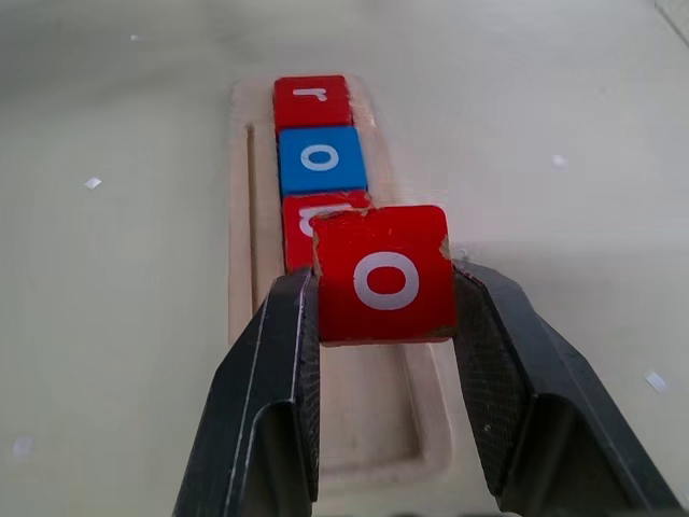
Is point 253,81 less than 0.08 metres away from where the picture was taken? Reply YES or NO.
NO
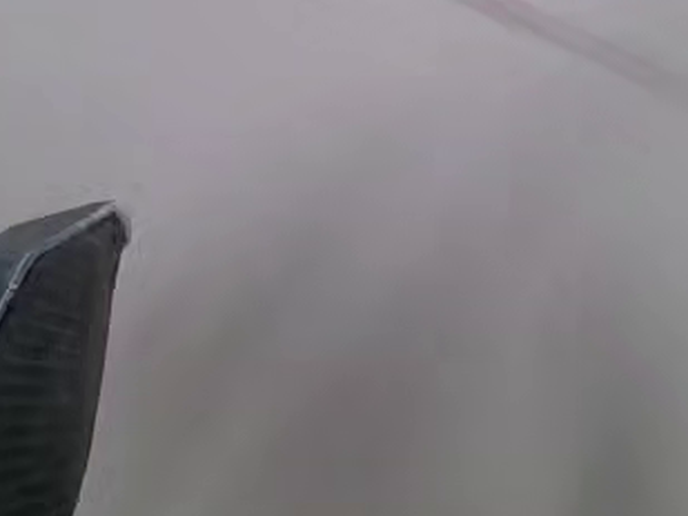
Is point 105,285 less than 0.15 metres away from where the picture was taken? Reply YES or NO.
YES
